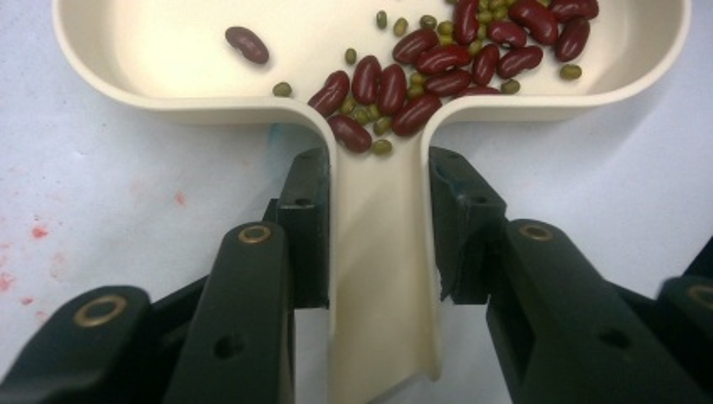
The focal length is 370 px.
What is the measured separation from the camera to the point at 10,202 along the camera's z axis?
4.56 inches

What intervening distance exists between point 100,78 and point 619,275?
15.3 centimetres

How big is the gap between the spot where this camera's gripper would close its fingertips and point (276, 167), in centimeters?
3.2

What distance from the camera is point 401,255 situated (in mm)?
102

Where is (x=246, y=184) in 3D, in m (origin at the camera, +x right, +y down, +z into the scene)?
(-0.035, -0.006, 0.115)

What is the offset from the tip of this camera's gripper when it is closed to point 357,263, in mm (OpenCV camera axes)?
(-5, 21, -7)

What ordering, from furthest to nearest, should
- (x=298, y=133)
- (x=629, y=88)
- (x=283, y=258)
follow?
(x=298, y=133)
(x=629, y=88)
(x=283, y=258)

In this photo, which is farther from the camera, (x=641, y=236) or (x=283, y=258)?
(x=641, y=236)

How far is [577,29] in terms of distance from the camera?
10.6cm

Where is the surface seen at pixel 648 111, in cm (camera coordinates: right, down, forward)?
(9.3, -2.9, 11.6)

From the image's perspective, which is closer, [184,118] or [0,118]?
[184,118]

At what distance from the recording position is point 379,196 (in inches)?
4.06

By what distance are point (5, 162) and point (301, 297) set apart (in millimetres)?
115

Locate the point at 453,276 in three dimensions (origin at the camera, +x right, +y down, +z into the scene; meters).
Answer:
(0.020, 0.015, 0.075)

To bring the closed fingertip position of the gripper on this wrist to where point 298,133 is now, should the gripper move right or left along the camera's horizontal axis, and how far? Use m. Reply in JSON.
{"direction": "left", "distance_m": 0.022}

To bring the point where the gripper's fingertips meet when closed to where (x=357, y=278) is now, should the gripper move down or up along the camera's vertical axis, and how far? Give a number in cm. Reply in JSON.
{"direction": "down", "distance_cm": 2.6}

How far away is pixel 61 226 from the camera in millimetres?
115

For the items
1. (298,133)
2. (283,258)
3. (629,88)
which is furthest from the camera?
(298,133)

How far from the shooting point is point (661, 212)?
0.11 meters

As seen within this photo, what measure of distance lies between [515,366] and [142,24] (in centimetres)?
13.4

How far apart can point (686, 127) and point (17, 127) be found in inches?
8.50

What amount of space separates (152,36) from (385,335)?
113 millimetres

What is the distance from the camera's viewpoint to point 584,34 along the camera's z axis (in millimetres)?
105

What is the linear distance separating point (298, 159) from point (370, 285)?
0.129 ft

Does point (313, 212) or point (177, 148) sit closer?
point (313, 212)

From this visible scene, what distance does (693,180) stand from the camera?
0.11 metres

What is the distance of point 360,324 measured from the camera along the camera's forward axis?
0.325ft
